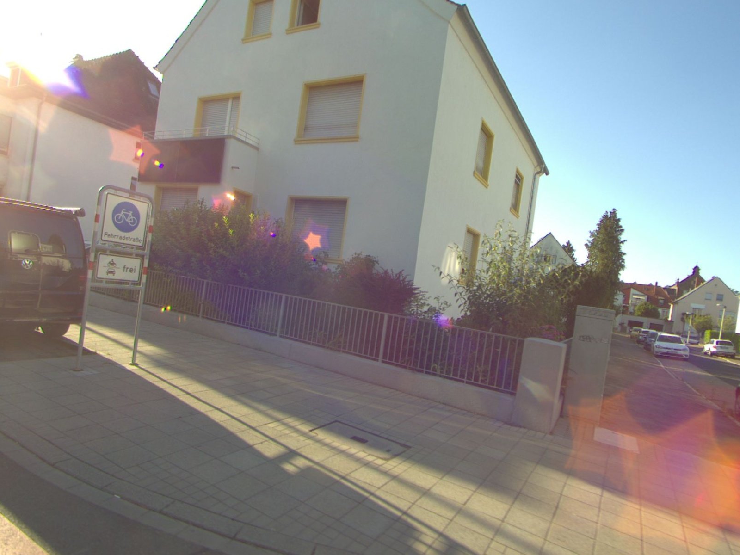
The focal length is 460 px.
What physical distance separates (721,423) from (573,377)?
443 centimetres

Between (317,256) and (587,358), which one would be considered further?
(317,256)

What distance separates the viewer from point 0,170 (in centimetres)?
2007

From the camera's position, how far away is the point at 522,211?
60.2 ft

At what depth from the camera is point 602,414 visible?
22.8 feet

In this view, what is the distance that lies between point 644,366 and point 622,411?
1554cm

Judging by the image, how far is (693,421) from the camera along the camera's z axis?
8717 mm

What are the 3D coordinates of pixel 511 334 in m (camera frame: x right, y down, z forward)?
(1.96, 0.76, 6.41)

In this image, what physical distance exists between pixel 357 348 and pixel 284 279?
2145 mm

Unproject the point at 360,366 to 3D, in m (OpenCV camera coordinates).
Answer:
(-0.16, 1.35, 7.15)

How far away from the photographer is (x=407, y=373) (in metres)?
6.83

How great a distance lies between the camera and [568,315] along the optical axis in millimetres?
16634

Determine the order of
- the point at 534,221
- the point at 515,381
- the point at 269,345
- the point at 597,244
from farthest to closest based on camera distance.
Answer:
1. the point at 597,244
2. the point at 534,221
3. the point at 269,345
4. the point at 515,381

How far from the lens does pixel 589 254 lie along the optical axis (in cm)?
5755

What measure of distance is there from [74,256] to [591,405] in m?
7.56

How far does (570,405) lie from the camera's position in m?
6.94

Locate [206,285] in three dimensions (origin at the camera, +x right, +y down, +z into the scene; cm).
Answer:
(-335, 16, 920)

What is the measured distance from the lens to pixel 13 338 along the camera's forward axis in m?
6.97

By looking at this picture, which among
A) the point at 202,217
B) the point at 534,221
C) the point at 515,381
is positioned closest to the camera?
the point at 515,381

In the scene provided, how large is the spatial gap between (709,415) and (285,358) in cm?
888

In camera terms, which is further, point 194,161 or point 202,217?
point 194,161

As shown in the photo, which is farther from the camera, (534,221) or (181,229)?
(534,221)

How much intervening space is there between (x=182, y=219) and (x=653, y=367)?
2131 cm
